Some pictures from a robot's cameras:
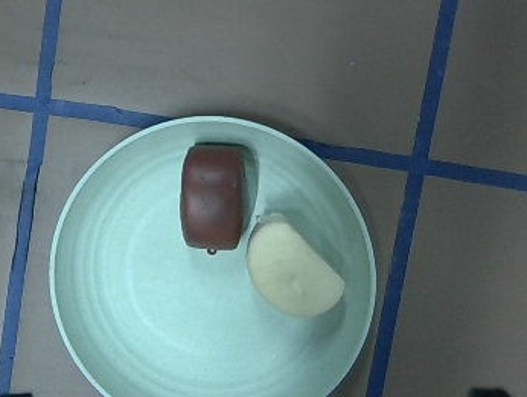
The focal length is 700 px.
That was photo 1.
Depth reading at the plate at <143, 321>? 46.2 cm
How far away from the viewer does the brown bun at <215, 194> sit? 41.2 cm
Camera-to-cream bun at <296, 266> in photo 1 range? 42.0 cm
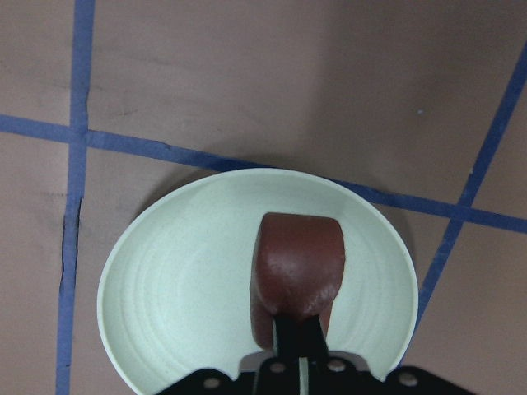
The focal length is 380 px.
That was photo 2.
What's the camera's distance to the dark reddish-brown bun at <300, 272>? 13.7 cm
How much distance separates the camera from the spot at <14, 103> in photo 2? 21.1 cm
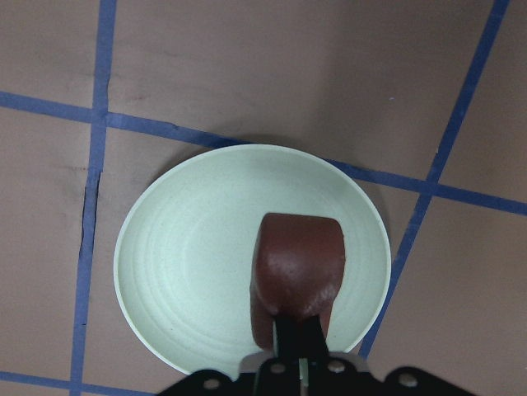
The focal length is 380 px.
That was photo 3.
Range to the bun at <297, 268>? 14.0 cm
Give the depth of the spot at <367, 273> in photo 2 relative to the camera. 25.4 cm
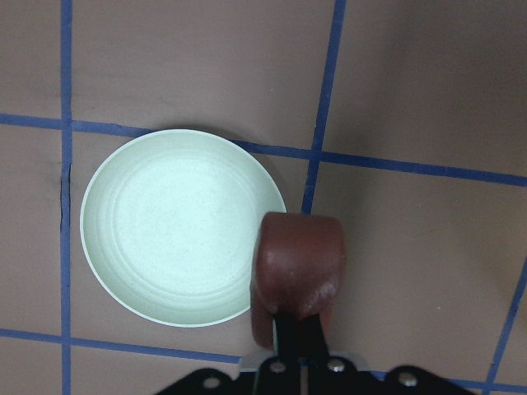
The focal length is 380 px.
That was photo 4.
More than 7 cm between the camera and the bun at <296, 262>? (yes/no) Yes
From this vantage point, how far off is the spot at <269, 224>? 15.3 cm
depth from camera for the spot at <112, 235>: 38.8 cm
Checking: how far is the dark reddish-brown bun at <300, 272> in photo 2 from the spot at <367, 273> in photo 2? 13.1 cm
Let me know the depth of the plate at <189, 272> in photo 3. 29.7 cm
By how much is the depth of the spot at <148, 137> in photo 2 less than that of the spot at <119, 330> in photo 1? 24.0 cm
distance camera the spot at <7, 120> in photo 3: 25.4 cm
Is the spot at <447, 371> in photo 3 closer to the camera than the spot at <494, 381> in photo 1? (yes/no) Yes
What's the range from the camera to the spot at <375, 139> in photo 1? 44.8 cm
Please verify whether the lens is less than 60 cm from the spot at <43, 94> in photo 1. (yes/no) Yes
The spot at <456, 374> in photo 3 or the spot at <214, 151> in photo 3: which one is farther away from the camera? The spot at <456, 374> in photo 3
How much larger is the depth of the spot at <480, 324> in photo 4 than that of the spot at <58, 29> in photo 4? 7.3 cm
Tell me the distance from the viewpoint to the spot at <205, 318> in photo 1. 46.3 cm
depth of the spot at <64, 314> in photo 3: 30.8 cm
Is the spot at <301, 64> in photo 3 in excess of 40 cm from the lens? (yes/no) No
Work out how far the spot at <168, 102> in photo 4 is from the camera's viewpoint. 36.2 cm
